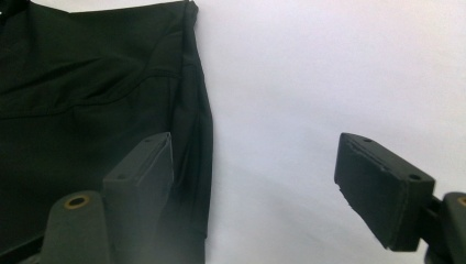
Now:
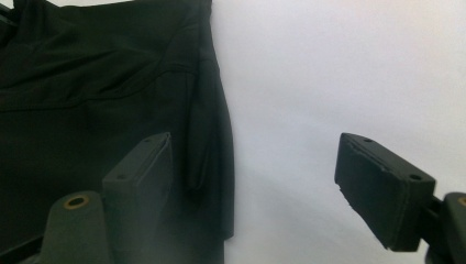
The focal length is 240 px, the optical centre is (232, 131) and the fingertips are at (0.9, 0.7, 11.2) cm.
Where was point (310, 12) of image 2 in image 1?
[294, 17]
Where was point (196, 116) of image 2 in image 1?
[181, 120]
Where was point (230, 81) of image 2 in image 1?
[214, 85]
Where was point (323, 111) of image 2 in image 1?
[314, 112]
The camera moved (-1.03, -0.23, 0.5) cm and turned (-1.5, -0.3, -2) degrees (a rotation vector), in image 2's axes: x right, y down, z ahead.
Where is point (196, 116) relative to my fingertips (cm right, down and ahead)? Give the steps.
Same point in image 1: (181, 120)
Lens distortion: small
Corrected for the turn = (181, 120) rotated by (1.5, 0.3, 2) degrees = (183, 112)
Shift in x = 183 − 196 = -13 px
Pixels from centre = 183 − 232 = -49 px
Depth = (focal length × move right − pixels from centre × move ahead) ÷ shift = (240 × (-1.03) − (-49) × 0.5) ÷ (-13) = (-247.2 − (-24.5)) ÷ (-13) = -222.7 ÷ (-13) = 17.1 cm
Right of the camera = (x − centre x) × depth ÷ focal length = (196 − 232) × 17.1 ÷ 240 = -2.6 cm
Down from the camera = (y − centre y) × depth ÷ focal length = (116 − 131) × 17.1 ÷ 240 = -1.1 cm
Offset = (right, down, depth) − fingertips = (-2.6, -1.1, 17.1) − (0.9, 0.7, 11.2) = (-3.5, -1.8, 5.9) cm
Would closing now pinch that exact spot? no
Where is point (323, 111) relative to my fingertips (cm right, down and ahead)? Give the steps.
Same point in image 1: (314, 112)
Lens distortion: small
Corrected for the turn = (314, 112) rotated by (1.5, 0.3, 2) degrees = (316, 109)
Shift in x = 316 − 323 = -7 px, too small to triangulate
Depth by eye ≈ 17.7 cm
Right of the camera = (x − centre x) × depth ÷ focal length = (323 − 232) × 17.7 ÷ 240 = 6.7 cm
Down from the camera = (y − centre y) × depth ÷ focal length = (111 − 131) × 17.7 ÷ 240 = -1.5 cm
Offset = (right, down, depth) − fingertips = (6.7, -1.5, 17.7) − (0.9, 0.7, 11.2) = (5.8, -2.2, 6.5) cm
Would closing now pinch that exact spot? no
